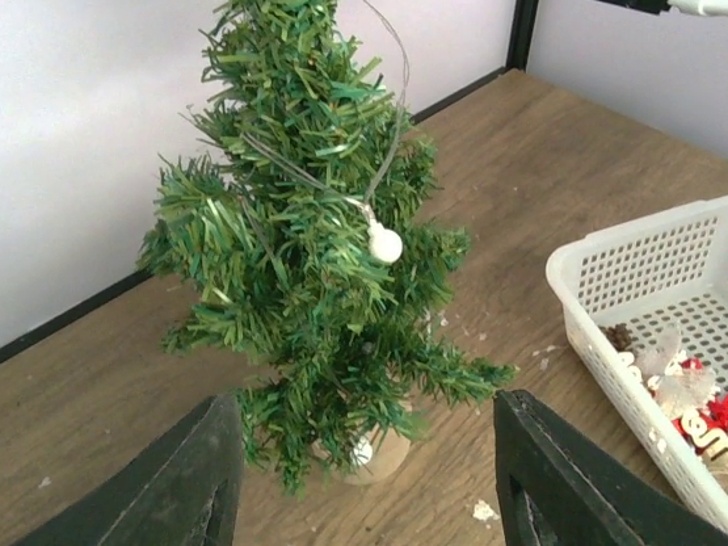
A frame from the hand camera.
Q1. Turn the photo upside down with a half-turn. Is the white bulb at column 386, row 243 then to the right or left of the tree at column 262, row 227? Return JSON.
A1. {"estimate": "left"}

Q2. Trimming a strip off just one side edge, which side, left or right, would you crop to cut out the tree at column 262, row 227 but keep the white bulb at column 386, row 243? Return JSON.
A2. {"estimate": "left"}

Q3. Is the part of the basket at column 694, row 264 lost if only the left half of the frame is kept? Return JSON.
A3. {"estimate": "yes"}

